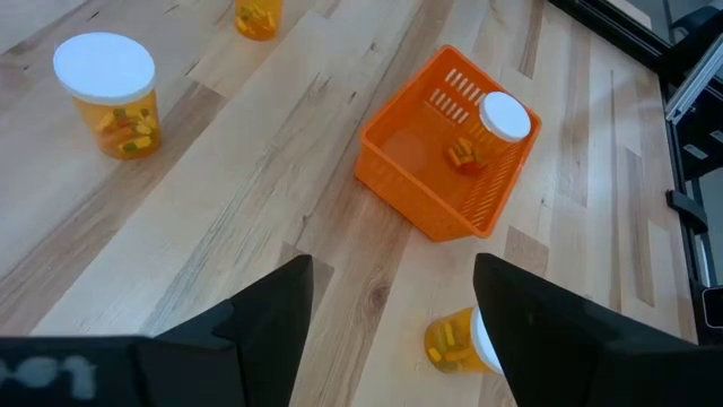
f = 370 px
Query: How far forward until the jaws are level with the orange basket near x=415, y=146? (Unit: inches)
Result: about 9.4 in
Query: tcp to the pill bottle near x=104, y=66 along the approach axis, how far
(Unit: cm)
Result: about 10.7 cm
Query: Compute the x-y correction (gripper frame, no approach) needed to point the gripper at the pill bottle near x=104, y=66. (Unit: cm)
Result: left by 14.7 cm / up by 6.0 cm
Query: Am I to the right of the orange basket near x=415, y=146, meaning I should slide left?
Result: no
